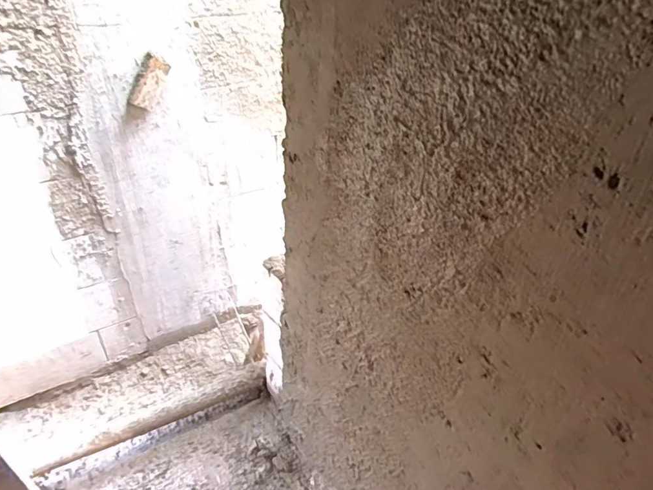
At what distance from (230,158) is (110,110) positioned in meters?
0.410

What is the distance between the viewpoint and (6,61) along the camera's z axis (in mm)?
1025

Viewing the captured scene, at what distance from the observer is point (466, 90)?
0.582 metres

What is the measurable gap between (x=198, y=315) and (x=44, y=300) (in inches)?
21.48

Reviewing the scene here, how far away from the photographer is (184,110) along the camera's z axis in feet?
4.325

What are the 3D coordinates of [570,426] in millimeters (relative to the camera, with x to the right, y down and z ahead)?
(339, 252, 635)

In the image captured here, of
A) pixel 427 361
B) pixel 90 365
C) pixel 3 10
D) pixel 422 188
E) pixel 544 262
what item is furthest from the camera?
pixel 90 365

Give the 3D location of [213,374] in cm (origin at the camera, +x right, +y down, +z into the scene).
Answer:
(-44.0, 50.2, 169.4)

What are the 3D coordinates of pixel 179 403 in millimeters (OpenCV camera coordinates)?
(-502, 542, 1487)

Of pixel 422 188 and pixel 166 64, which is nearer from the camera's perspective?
pixel 422 188

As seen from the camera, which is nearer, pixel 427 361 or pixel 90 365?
pixel 427 361

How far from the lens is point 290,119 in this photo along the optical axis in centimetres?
90.7

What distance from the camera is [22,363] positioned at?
4.739 feet

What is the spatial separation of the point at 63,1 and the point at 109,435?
1.250m

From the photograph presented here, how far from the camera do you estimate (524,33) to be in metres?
0.505

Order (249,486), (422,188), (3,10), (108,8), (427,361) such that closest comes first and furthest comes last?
1. (422,188)
2. (427,361)
3. (3,10)
4. (108,8)
5. (249,486)

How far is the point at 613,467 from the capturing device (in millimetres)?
611

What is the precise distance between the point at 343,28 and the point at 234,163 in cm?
88.3

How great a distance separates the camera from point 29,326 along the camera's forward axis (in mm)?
1477

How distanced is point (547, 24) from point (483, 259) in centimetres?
30.8

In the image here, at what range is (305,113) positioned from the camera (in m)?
0.859

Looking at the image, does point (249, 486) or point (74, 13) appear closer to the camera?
point (74, 13)

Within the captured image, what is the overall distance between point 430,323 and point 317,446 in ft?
2.543
